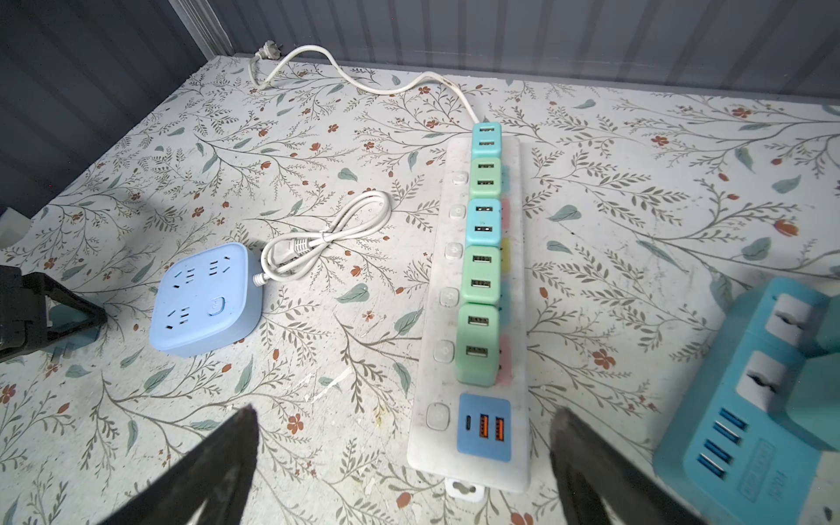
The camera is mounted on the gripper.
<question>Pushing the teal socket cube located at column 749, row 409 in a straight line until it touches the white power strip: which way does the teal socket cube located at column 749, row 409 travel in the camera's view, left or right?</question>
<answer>left</answer>
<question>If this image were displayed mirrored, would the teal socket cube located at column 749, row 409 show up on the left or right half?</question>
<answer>left</answer>
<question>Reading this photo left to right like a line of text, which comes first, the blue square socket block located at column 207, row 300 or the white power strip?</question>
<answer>the blue square socket block</answer>
